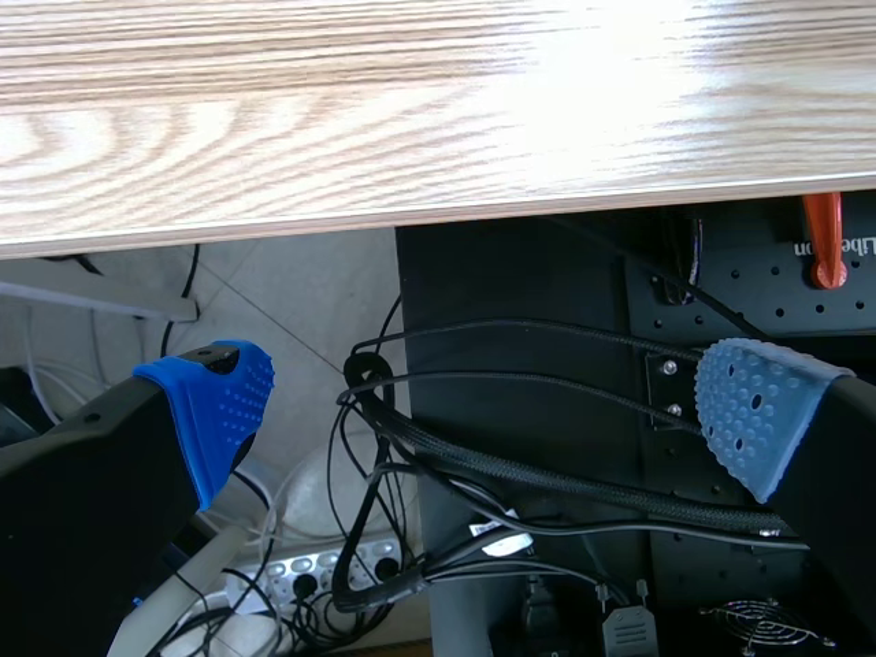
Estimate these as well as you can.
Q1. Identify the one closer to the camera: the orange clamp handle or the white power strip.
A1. the orange clamp handle

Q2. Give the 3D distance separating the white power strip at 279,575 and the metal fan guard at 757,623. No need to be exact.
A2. 26 inches

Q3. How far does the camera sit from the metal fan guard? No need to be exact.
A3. 13 inches

